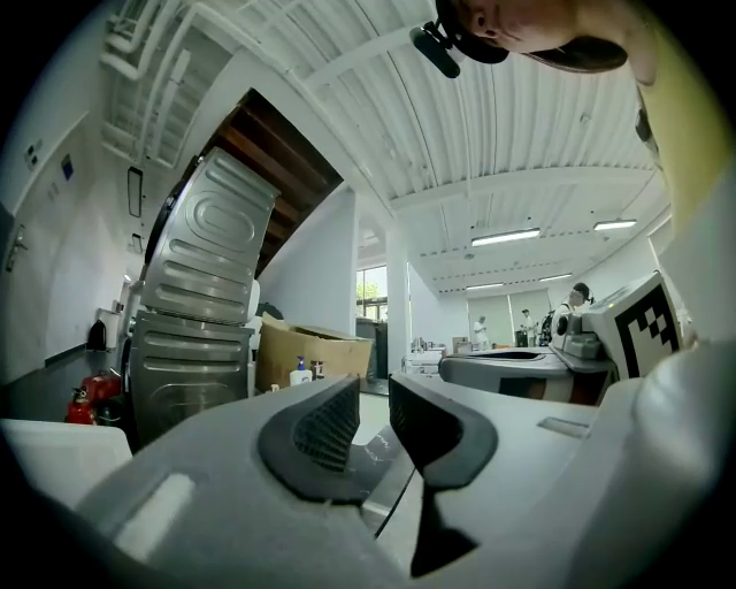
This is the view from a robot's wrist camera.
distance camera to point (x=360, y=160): 1397 millimeters
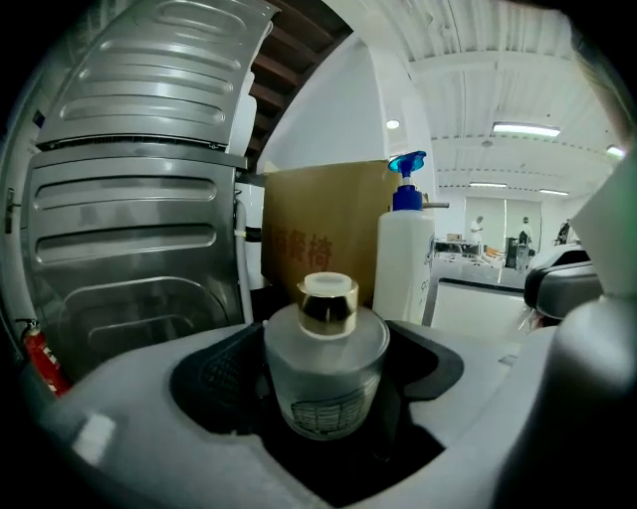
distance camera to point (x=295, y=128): 1276 millimeters
